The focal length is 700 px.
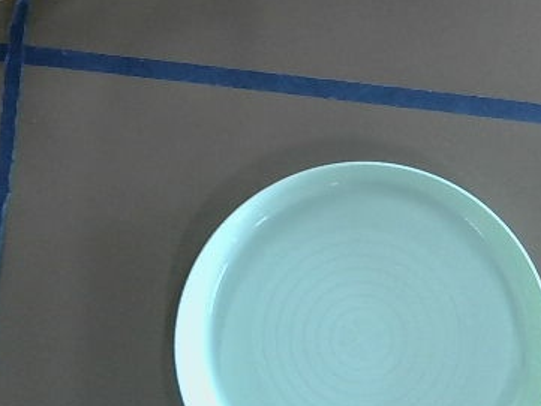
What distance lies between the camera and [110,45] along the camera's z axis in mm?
367

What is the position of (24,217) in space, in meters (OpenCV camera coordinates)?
(-0.131, 0.008, 0.381)

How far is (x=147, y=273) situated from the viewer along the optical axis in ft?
1.23

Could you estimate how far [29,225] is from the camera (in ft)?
1.25

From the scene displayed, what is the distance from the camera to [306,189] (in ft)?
1.16

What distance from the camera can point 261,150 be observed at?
36.3 cm

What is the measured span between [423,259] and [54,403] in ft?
0.70

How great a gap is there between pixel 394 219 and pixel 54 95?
190 millimetres

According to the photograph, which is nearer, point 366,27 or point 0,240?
point 366,27

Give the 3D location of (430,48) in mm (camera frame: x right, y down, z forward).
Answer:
(81, -78, 346)

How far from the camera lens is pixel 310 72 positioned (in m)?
0.35

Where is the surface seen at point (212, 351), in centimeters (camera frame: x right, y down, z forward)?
(-3.0, 7.7, 36.7)

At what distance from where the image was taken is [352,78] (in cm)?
35.3

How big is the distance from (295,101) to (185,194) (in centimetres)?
7.6

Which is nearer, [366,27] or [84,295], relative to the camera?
[366,27]

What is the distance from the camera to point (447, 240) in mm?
351

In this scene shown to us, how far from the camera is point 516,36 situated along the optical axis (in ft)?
1.12

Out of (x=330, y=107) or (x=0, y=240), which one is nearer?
(x=330, y=107)

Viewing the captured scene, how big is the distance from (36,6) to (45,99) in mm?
48

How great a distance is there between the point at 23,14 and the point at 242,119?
127mm
